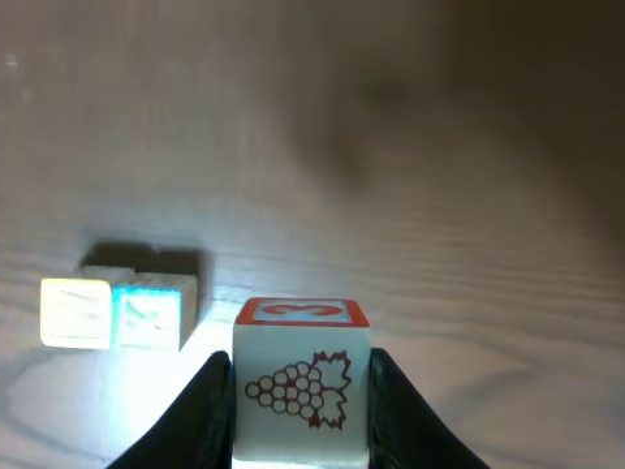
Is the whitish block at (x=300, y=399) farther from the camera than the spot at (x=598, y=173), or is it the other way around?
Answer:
the spot at (x=598, y=173)
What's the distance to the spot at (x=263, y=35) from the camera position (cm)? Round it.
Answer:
About 20 centimeters from the camera.
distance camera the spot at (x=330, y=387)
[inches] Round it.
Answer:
Estimated at 3 inches.
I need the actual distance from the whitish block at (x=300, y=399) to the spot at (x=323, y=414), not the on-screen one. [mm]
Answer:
Close to 6 millimeters.
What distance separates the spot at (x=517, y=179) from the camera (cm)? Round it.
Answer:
I'd say 21 centimeters.
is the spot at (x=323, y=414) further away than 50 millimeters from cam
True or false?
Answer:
True.
